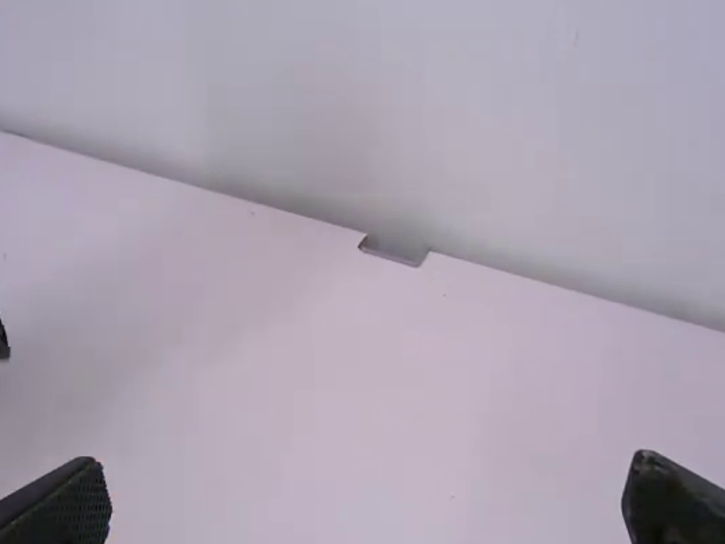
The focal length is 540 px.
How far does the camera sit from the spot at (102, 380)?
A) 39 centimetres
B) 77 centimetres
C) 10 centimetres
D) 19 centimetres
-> A
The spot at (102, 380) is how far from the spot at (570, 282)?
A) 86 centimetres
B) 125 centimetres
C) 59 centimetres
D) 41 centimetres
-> D
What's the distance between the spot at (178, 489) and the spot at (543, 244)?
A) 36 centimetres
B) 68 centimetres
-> A
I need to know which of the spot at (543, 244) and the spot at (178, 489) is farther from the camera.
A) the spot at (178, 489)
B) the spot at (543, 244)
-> B
